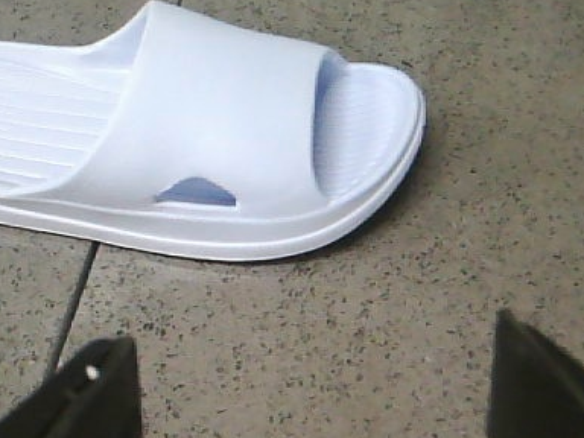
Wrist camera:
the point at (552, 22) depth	393 mm
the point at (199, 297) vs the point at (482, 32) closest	the point at (199, 297)
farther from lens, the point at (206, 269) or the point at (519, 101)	the point at (519, 101)
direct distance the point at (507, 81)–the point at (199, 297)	187 mm
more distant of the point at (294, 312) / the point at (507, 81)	the point at (507, 81)
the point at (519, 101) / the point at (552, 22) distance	66 mm
